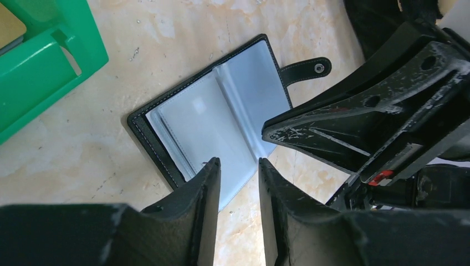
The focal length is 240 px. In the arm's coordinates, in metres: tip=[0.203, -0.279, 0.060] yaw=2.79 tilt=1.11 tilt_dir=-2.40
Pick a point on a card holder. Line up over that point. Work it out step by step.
Card holder: pixel (199, 124)
Going straight down, the gripper lands at: (195, 160)
Offset right in the image ≈ -0.005 m
Offset up in the image ≈ 0.027 m
Image right, in the arm's axes = (cos(yaw), sin(yaw)) = (cos(2.79), sin(2.79)) = (-0.939, 0.344)
Image up, in the arm's axes = (-sin(yaw), cos(yaw)) = (-0.344, -0.939)
Move = offset right · image right + offset up · image up = -0.005 · (-0.939, 0.344) + 0.027 · (-0.344, -0.939) = (-0.005, -0.027) m
New position = tip + move = (0.203, -0.279) + (-0.005, -0.027) = (0.198, -0.306) m
Length of the move = √((-0.005)² + (-0.027)²) = 0.027 m
Lined up already (within 0.02 m)? 0.027 ≥ 0.02, so no
